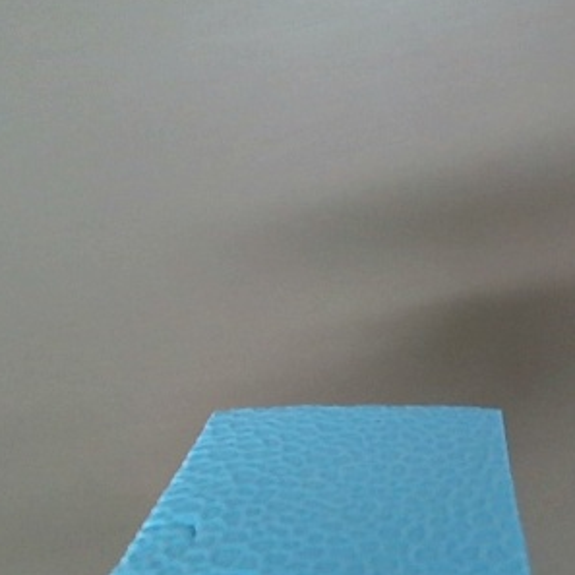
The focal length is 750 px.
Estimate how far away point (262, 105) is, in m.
0.312
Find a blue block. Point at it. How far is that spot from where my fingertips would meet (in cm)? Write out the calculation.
Where the fingertips would meet: at (351, 559), depth: about 16.4 cm
Blue block: at (330, 552), depth: about 10.9 cm
Ahead = object depth - fingertip depth = 10.9 - 16.4 = -5.5 cm
Right of the fingertips: about 0.0 cm
Down from the fingertips: about -2.2 cm
Total distance = sqrt(ahead^2 + right^2 + down^2) = sqrt((-5.5)^2 + 0.0^2 + (-2.2)^2) = 5.9 cm
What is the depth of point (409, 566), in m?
0.107
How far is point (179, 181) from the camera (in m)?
0.323
